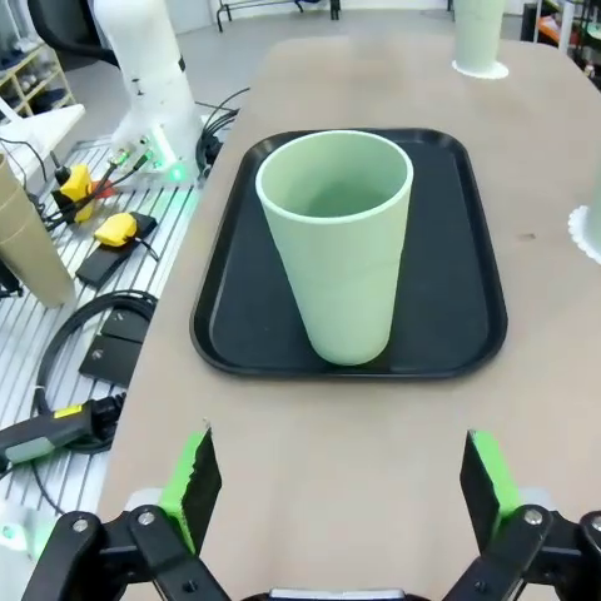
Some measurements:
When the cup at (x=334, y=188) is moved to the tray at (x=448, y=324), does it go right or left in the photo?
=> right
If the robot picked up the cup at (x=334, y=188), which way would it have to carry it in the image to reach the tray at (x=448, y=324), down or up?
=> down
Does the cup at (x=334, y=188) measure under 30 mm across?
=> no
